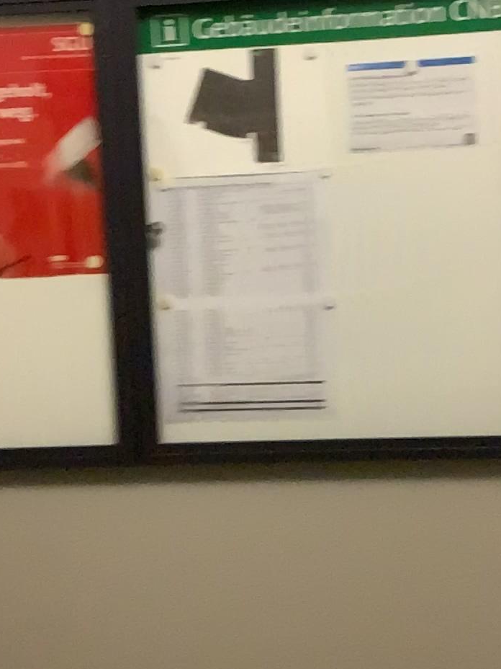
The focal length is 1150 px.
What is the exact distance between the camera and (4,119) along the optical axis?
107 inches

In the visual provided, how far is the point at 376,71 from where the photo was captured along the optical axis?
2594 millimetres

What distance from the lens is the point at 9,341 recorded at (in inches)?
110

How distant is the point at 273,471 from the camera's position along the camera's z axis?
2751mm

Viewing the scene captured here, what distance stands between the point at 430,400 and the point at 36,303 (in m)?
0.96

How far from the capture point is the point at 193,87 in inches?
104

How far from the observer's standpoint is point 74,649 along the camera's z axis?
2.86 m

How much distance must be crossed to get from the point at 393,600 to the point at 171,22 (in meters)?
1.46

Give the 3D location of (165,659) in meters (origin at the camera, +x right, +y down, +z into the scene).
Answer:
(-0.20, 0.79, 2.84)

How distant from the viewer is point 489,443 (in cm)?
264

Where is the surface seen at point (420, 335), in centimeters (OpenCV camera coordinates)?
(39, 0, 266)

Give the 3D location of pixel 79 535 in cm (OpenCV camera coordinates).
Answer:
(-41, 49, 283)

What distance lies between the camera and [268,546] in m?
2.78

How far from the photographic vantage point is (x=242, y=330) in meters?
2.71
